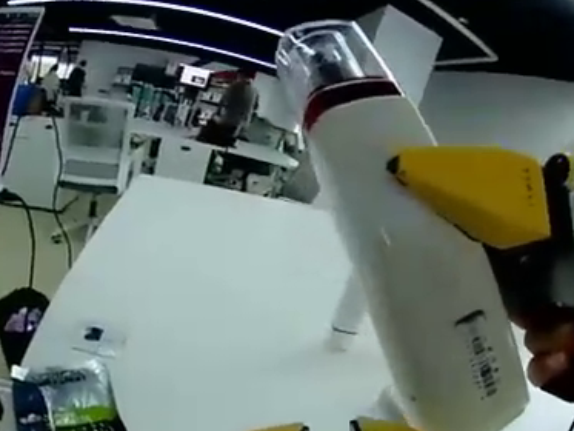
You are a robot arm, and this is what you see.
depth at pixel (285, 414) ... 304 mm
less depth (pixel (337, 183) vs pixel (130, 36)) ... pixel (337, 183)
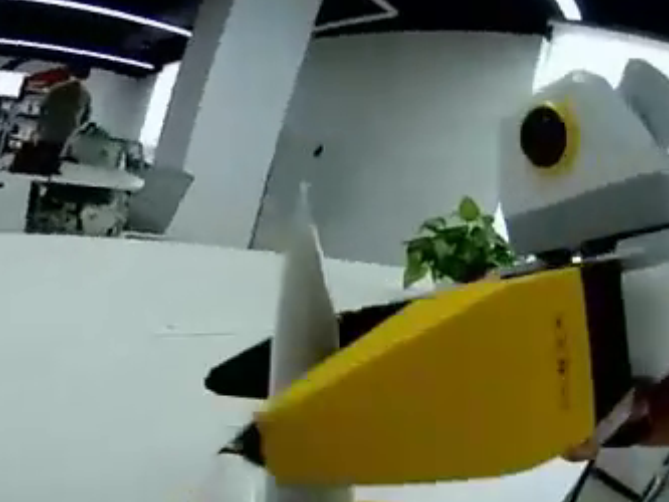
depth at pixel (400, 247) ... 3080 mm
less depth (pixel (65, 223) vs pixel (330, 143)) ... pixel (65, 223)
